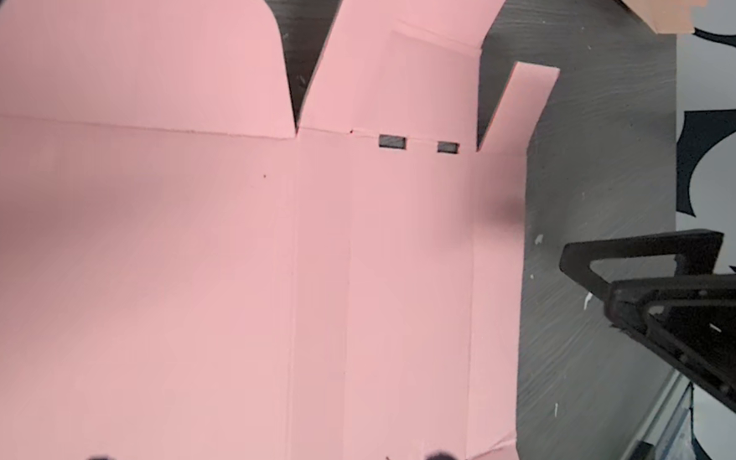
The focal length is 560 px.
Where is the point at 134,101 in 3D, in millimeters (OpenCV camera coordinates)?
(-61, -31, 137)

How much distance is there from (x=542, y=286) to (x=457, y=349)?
10.9 cm

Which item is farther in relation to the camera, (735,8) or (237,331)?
(735,8)

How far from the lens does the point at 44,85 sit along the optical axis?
0.117 meters

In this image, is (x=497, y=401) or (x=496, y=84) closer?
(x=496, y=84)

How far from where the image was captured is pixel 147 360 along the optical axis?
0.487ft

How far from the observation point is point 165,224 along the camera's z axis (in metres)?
0.149

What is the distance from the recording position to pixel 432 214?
0.863 ft

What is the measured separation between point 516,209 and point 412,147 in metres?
0.112

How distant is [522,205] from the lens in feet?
1.129

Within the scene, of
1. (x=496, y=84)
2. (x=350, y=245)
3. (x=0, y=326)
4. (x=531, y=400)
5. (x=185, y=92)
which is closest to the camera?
(x=0, y=326)

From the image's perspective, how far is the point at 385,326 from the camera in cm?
23.9

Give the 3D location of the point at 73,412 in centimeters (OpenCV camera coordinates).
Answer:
(-7.3, 4.2, 13.3)

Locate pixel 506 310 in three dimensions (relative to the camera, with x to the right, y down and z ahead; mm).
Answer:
(72, 39, 335)

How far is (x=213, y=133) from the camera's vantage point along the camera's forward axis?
15.9 centimetres

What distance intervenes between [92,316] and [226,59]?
77 millimetres

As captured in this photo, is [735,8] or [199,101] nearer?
[199,101]

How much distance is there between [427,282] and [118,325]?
15.3cm

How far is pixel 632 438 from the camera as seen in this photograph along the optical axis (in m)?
0.570

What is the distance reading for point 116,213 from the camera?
136 millimetres

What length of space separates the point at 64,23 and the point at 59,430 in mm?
92

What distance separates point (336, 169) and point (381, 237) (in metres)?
0.039

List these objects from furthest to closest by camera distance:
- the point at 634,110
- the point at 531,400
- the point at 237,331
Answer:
the point at 634,110
the point at 531,400
the point at 237,331
